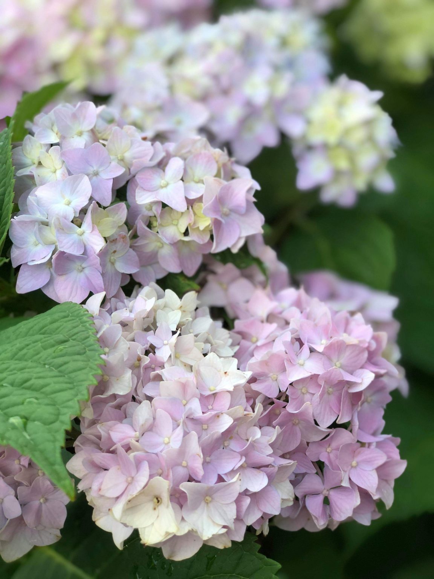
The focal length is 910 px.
the white hydrangea cluster near (346,143) physical width (meters) ... 0.075
longest extent of the pink hydrangea bloom near (319,387) (meters) ... 0.167
